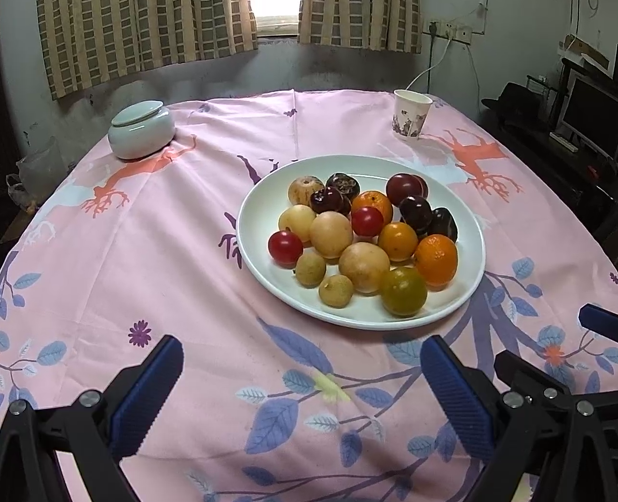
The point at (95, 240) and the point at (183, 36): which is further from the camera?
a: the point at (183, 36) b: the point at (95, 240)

a

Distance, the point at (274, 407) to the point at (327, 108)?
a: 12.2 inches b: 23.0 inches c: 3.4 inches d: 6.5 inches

b

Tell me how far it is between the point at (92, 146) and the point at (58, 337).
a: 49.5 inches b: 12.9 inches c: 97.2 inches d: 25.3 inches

a

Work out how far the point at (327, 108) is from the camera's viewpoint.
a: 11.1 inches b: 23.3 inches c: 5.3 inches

b

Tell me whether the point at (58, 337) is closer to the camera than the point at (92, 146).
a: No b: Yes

b

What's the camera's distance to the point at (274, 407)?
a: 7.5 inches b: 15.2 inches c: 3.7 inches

a

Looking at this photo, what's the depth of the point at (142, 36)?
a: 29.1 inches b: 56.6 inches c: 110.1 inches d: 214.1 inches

a

